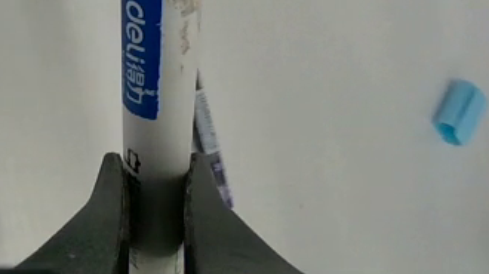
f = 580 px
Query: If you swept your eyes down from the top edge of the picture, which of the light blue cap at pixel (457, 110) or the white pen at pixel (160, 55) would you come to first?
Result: The white pen.
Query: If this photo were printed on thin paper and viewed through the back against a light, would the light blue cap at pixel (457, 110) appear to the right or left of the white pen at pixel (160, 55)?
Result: Left.
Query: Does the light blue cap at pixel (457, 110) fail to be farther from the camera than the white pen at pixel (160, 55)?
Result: No.
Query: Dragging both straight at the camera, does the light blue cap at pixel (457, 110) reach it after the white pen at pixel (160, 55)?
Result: Yes.
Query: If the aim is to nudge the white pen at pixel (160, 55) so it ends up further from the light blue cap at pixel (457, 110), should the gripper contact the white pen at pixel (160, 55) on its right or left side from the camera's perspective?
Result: Right.
